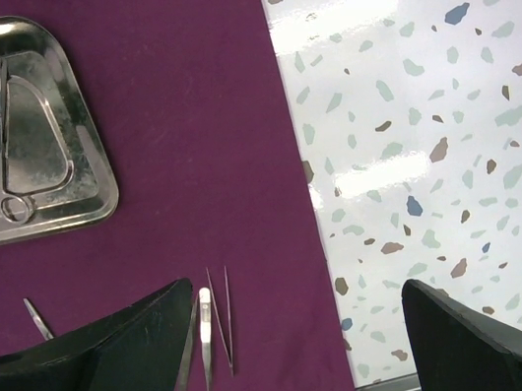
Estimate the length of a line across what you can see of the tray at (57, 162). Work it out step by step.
Actual span: about 16.6 cm
Opposite edges: (47, 32), (47, 232)
Apparent span = 232 - 32 = 200 px
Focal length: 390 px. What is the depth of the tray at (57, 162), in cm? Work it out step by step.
Distance = focal length * actual span / apparent span = 390 * 16.6 / 200 = 32.4 cm
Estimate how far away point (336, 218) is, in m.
0.355
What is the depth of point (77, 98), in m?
0.306
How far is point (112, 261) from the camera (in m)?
0.366
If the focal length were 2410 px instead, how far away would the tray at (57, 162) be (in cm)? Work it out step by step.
Distance = focal length * actual span / apparent span = 2410 * 16.6 / 200 = 200.0 cm
